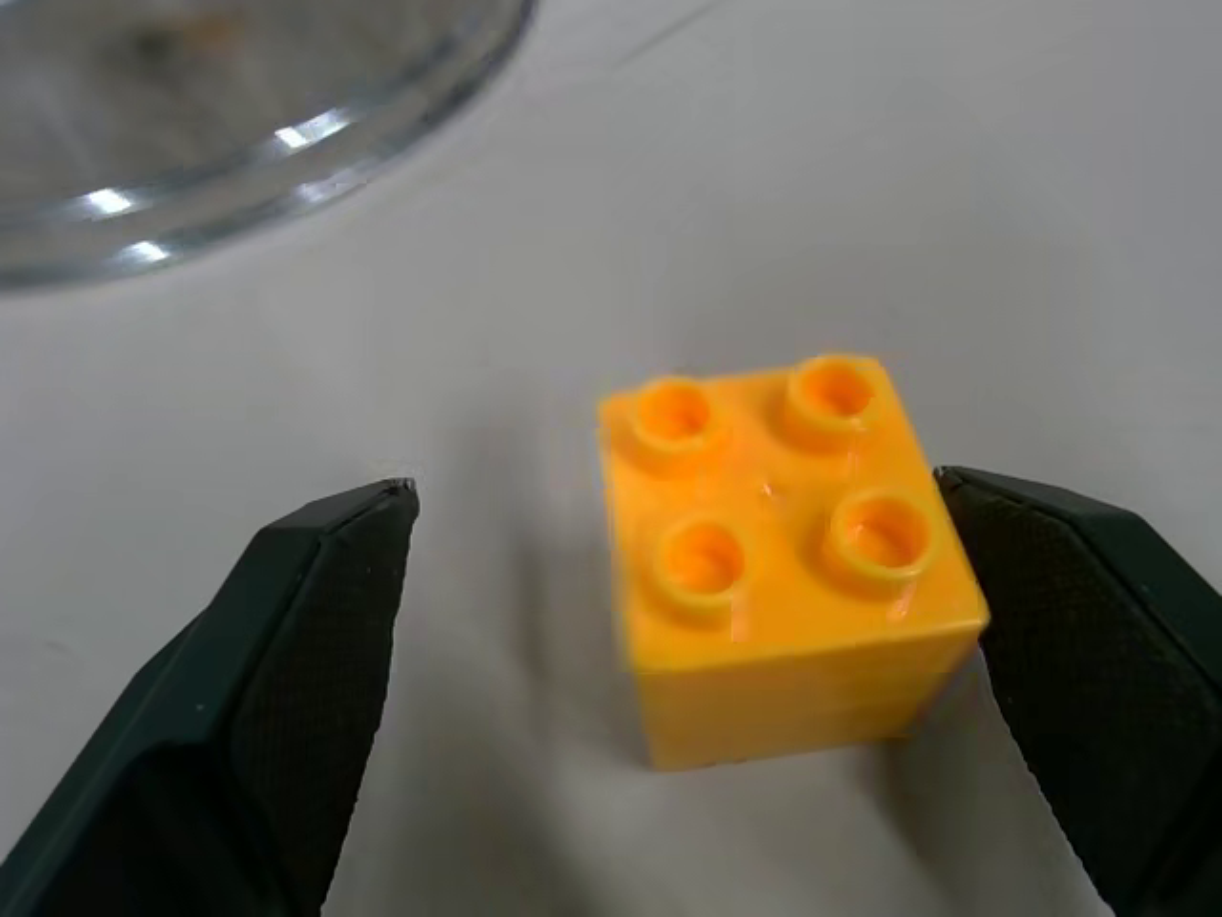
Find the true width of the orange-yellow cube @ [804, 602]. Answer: 3.3 cm
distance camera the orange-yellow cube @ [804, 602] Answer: 7.2 cm
